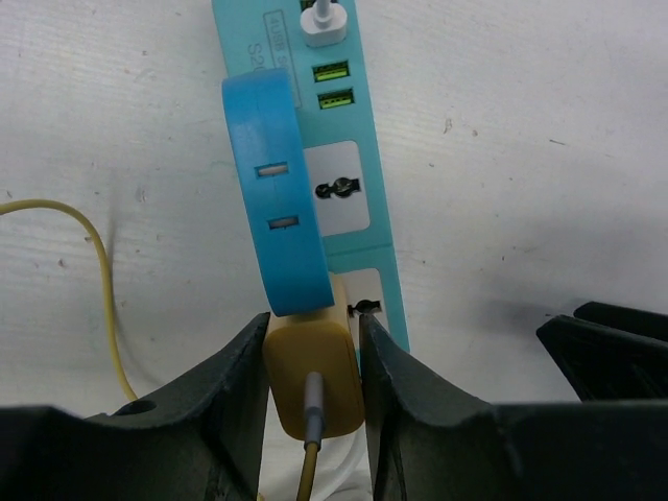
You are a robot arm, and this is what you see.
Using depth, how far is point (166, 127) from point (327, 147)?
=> 7 cm
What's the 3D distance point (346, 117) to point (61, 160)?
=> 12 cm
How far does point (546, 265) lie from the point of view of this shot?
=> 22 cm
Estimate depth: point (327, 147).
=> 15 cm
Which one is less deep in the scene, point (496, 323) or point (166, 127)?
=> Point (166, 127)
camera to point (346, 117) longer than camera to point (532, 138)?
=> No
